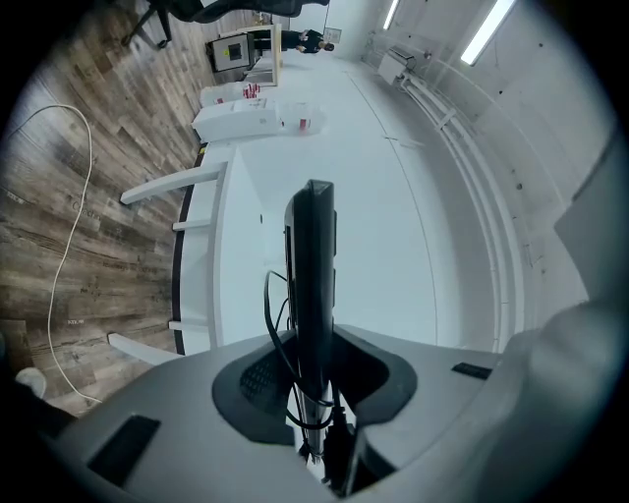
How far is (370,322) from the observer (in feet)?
3.290

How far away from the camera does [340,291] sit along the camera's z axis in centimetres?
103.2

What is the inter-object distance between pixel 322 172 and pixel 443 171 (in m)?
1.716

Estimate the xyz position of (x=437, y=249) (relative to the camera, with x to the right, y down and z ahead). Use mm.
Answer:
(1211, -25, 1201)

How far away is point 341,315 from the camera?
0.994m

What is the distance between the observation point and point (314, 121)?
1.242m

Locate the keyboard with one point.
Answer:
(313, 266)

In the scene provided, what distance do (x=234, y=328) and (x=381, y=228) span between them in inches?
47.84

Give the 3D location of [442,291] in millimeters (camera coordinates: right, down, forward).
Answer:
(1217, 376, 1116)

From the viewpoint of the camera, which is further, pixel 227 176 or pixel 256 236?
pixel 256 236

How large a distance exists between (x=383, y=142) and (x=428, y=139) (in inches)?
39.74

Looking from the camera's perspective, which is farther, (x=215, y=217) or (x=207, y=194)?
(x=207, y=194)

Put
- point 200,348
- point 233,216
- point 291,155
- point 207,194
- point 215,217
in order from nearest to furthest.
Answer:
point 215,217
point 233,216
point 200,348
point 207,194
point 291,155

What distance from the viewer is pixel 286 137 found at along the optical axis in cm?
129.9

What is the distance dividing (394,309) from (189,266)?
162.4 cm

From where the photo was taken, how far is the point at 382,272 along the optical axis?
1.098m

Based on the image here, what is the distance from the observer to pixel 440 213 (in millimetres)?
1298

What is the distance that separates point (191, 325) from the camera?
842 mm
